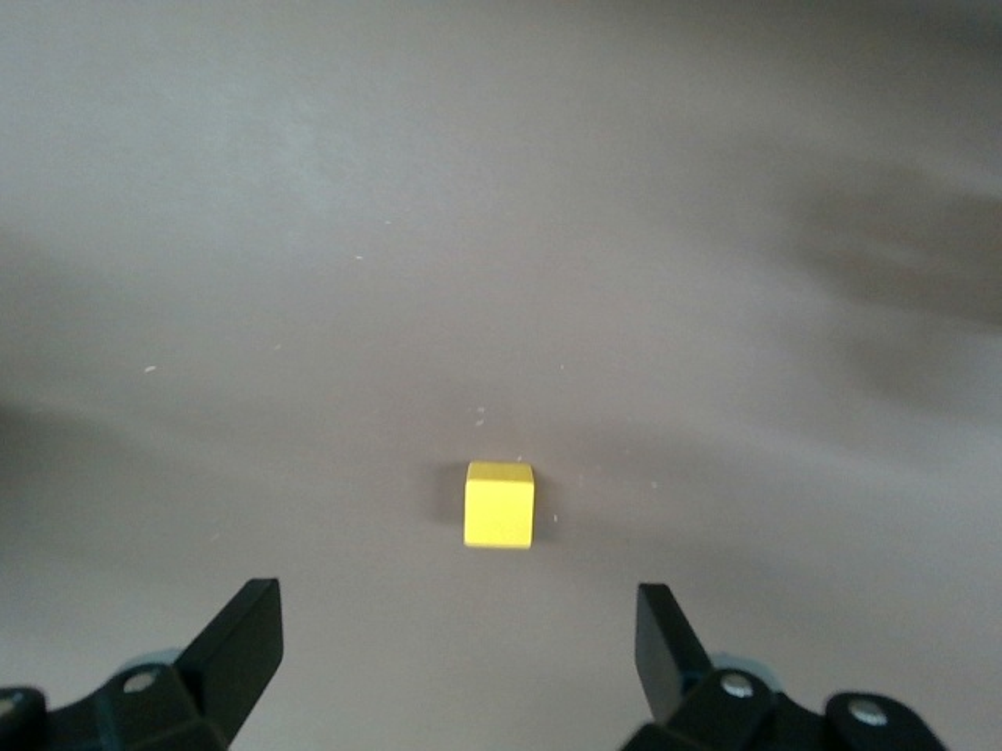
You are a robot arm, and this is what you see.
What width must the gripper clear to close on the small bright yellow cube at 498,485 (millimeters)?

49 millimeters

